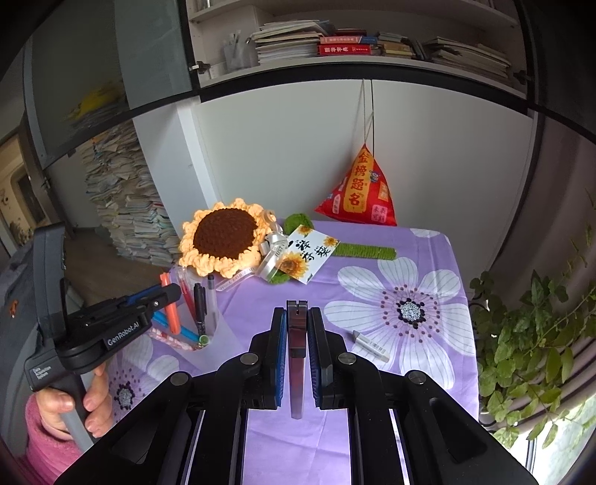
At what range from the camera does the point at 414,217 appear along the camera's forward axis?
0.654m

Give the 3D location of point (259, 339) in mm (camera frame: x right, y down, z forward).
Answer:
(-16, 37, 96)

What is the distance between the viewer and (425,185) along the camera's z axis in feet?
1.886

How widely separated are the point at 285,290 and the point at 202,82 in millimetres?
676

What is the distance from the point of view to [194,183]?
27.34 inches

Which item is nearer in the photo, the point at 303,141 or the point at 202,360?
the point at 202,360

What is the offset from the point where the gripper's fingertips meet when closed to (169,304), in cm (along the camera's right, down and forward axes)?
(-12.7, 1.3, 7.2)

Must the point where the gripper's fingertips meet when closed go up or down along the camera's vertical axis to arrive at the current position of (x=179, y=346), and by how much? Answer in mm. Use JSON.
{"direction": "down", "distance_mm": 65}

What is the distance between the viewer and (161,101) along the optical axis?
0.421 m

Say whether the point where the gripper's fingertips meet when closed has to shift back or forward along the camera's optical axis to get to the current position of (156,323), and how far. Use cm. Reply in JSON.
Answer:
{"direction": "forward", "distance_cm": 9.2}

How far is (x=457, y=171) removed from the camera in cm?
51.0

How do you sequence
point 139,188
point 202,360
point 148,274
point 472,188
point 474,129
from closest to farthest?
point 202,360 < point 474,129 < point 472,188 < point 139,188 < point 148,274

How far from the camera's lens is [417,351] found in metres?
0.266

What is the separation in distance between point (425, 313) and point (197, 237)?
0.426 m

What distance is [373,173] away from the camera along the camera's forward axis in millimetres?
500

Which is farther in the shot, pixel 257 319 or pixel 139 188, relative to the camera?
pixel 139 188

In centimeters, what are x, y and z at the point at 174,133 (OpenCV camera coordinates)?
(-38.0, -38.3, 57.3)

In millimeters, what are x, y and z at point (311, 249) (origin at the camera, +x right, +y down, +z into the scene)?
(28, -11, 406)

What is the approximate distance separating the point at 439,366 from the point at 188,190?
0.837 metres

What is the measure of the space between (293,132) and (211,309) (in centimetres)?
52.6

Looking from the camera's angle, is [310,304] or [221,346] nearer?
[221,346]

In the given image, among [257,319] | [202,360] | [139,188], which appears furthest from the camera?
[139,188]

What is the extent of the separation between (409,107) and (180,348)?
673 mm

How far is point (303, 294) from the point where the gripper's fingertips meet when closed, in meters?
0.243

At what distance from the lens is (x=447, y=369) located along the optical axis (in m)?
0.235

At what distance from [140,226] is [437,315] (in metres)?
1.382

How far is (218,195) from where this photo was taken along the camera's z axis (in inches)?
30.90
